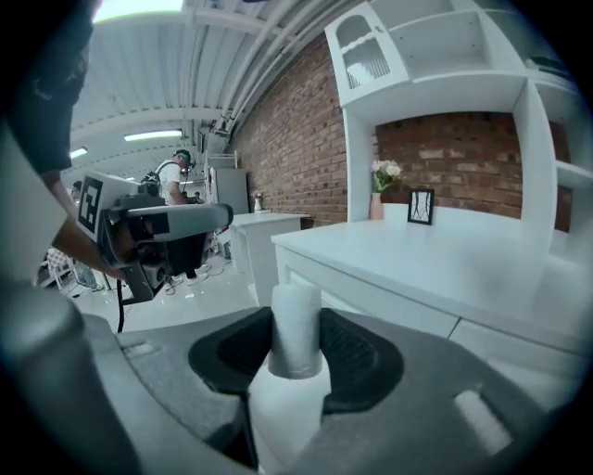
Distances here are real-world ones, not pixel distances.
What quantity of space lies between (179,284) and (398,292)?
7.464ft

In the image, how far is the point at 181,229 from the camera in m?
0.12

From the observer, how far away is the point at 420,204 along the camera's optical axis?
51.3cm

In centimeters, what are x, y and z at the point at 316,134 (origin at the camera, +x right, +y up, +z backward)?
(16.7, 88.9, -104.7)

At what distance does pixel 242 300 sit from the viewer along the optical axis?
4.361 feet

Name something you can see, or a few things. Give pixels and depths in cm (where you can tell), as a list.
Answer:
- white cylinder [297, 325]: 9.8 cm
- white desk [435, 265]

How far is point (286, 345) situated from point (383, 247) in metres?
0.27

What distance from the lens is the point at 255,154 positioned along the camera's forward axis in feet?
6.89

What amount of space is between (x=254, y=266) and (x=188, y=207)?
98.0cm

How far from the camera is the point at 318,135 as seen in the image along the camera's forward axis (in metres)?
1.04

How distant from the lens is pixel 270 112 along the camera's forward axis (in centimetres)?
154.1

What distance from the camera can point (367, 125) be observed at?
606mm

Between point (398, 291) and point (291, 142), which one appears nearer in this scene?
point (398, 291)

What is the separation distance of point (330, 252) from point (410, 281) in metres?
0.14

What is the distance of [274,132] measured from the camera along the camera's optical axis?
1536 millimetres

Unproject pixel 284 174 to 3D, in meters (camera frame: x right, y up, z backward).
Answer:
(-0.137, 0.720, -1.537)

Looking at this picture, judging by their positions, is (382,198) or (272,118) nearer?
(382,198)

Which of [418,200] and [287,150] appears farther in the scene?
[287,150]
